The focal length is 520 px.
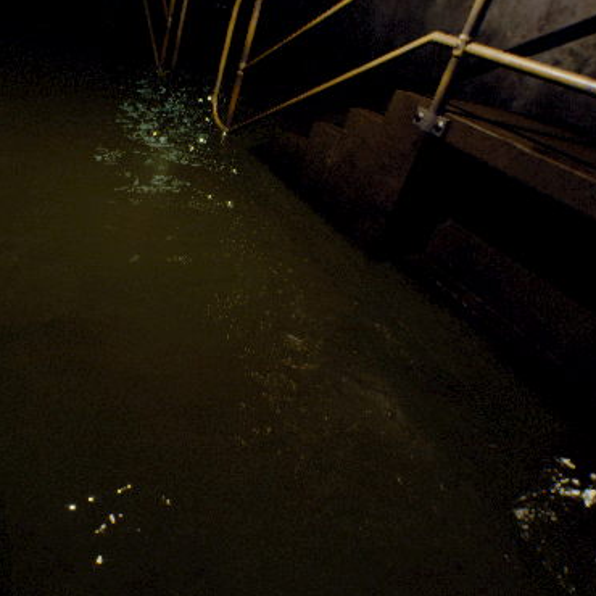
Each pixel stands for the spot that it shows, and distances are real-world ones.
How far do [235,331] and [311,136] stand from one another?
4.36 feet

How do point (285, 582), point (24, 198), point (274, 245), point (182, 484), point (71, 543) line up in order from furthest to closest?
1. point (274, 245)
2. point (24, 198)
3. point (182, 484)
4. point (285, 582)
5. point (71, 543)

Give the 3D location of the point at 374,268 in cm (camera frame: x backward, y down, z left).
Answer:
(-267, -17, -37)

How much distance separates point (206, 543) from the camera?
1.40 m

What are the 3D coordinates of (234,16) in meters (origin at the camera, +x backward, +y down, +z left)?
(-3.45, -2.01, 0.45)

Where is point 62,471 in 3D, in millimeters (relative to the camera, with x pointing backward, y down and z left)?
(-1406, 471, 654)

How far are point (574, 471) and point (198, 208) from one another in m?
2.16

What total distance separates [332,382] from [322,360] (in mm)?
126

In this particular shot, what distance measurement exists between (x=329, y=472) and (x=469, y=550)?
1.45 feet

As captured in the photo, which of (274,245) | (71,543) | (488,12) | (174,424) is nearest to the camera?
(71,543)

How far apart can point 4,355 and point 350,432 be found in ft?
3.99

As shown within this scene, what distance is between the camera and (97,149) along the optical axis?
10.7 ft

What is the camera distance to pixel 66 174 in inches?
111

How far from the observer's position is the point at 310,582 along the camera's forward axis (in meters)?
1.43

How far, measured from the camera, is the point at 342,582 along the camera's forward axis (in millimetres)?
1462

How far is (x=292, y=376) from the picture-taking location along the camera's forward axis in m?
2.05

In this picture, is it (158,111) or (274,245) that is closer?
(274,245)

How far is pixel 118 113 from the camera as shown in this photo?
158 inches

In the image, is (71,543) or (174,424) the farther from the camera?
(174,424)

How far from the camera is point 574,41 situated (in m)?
3.11

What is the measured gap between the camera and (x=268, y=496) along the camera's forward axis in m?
1.58

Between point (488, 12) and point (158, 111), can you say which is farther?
point (158, 111)

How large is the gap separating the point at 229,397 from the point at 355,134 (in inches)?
59.2
